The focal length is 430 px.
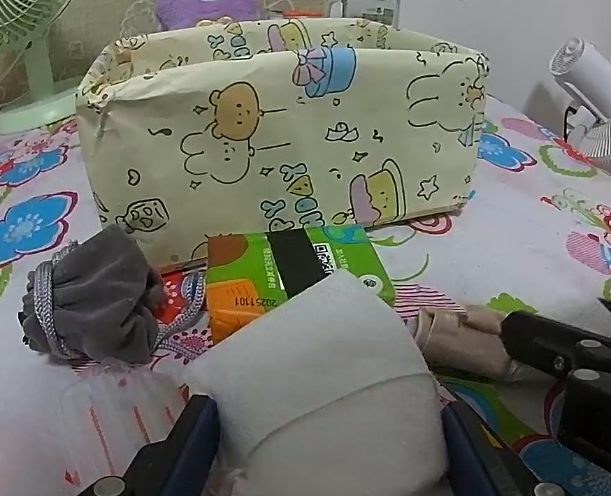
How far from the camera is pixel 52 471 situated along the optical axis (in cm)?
12.0

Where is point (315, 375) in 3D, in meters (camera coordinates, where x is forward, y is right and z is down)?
(0.109, 0.003, 0.033)

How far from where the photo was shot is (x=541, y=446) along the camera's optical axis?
0.13 metres

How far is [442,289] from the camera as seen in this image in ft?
0.65

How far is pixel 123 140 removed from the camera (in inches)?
6.00

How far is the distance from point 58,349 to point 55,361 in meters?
0.02

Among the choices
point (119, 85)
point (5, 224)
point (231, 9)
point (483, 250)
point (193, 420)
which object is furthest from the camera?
point (231, 9)

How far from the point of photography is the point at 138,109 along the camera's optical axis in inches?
5.81

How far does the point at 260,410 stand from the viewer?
105 millimetres

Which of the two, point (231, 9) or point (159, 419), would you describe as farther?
point (231, 9)

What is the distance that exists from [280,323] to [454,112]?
0.486ft

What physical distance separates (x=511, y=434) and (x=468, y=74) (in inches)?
6.58

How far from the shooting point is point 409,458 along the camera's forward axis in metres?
0.09

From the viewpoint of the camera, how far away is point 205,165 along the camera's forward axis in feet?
0.57

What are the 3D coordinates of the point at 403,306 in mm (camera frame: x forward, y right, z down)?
(190, 44, 26)

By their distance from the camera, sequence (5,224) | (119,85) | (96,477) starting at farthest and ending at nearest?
(5,224) → (119,85) → (96,477)

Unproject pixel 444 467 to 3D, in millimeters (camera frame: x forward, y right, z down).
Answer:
(92, 34, 54)

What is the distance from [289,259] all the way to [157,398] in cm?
7.7

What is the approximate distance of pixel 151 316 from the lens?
6.56 inches

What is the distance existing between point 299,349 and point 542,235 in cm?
19.7

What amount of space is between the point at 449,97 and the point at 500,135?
218mm

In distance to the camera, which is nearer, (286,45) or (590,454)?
(590,454)
